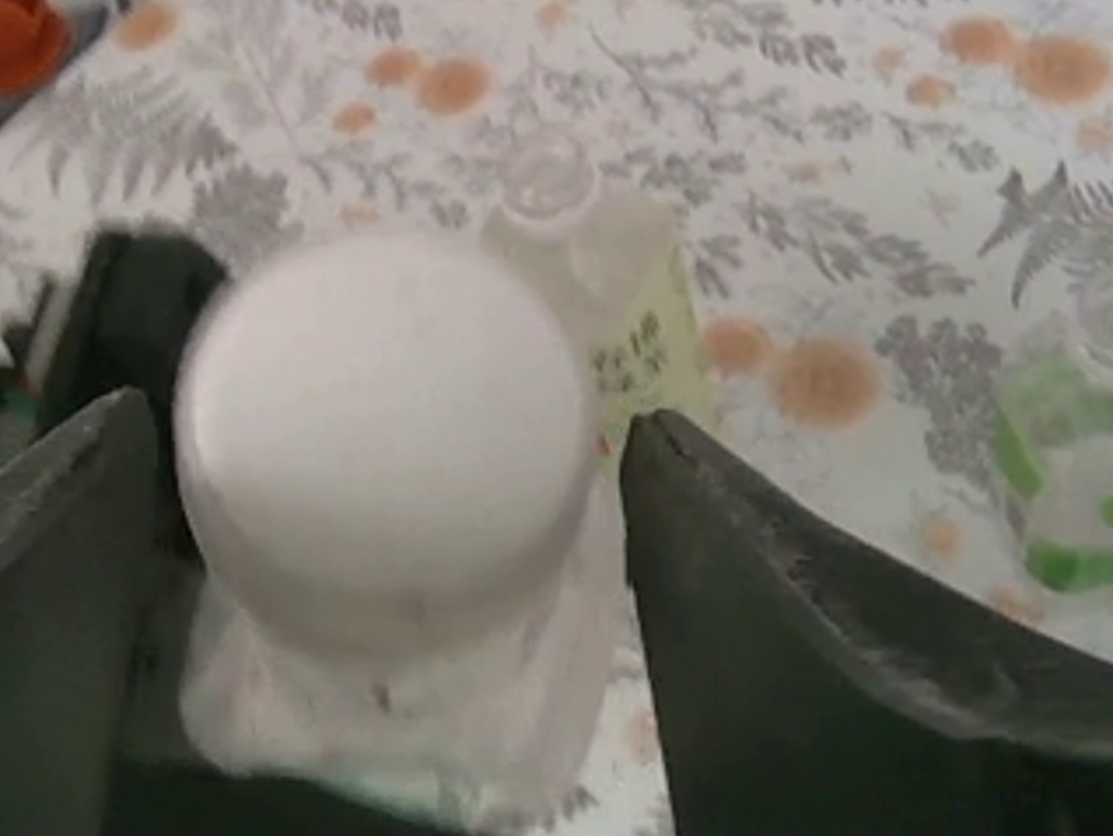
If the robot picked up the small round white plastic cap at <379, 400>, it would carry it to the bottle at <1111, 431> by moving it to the right in the frame.
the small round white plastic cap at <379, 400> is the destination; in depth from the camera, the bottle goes closer
